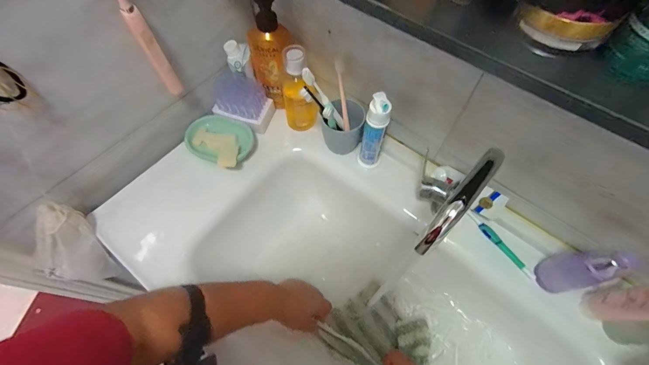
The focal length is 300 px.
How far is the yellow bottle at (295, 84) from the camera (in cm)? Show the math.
Opposite edges: (290, 45), (305, 130)
True size ≈ 16.6 cm
Apparent size = √((305 − 290)² + (130 − 45)²) = 86 px
Distance from the camera = focal length × true size ÷ apparent size = 300 × 16.6 ÷ 86 = 57.9 cm
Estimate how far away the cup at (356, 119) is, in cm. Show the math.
Opposite edges: (338, 99), (338, 154)
True size ≈ 10.6 cm
Apparent size = 154 − 99 = 55 px
Distance from the camera = focal length × true size ÷ apparent size = 300 × 10.6 ÷ 55 = 57.8 cm
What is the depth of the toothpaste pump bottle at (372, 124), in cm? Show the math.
Opposite edges: (385, 93), (363, 166)
True size ≈ 13.8 cm
Apparent size = √((385 − 363)² + (166 − 93)²) = 76 px
Distance from the camera = focal length × true size ÷ apparent size = 300 × 13.8 ÷ 76 = 54.5 cm
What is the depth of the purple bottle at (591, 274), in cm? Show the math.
Opposite edges: (535, 277), (635, 258)
True size ≈ 14.8 cm
Apparent size = √((635 − 535)² + (277 − 258)²) = 102 px
Distance from the camera = focal length × true size ÷ apparent size = 300 × 14.8 ÷ 102 = 43.5 cm
